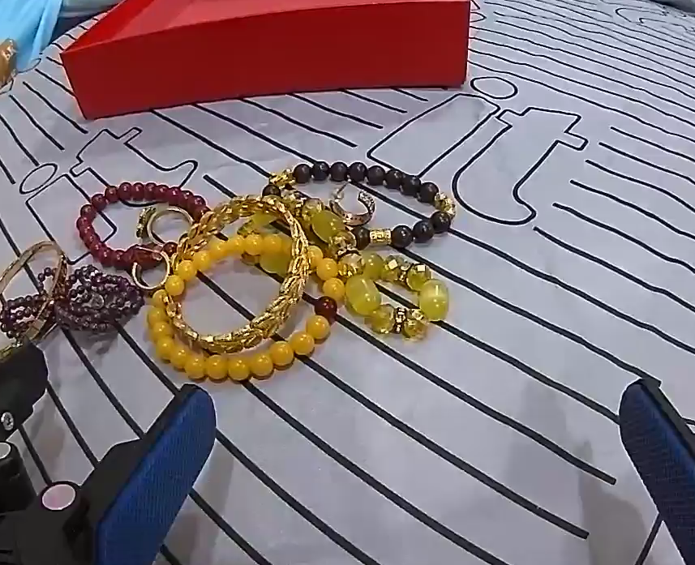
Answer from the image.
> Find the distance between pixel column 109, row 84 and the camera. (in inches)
Its depth is about 10.2 inches.
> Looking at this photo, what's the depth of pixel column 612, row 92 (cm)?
The depth is 24.2 centimeters.
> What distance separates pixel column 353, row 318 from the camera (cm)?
Looks like 16.4 centimeters.
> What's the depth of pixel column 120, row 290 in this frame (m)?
Roughly 0.177 meters.
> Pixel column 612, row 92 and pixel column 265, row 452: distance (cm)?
approx 25.6 centimeters
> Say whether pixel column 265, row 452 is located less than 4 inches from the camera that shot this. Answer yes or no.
No.
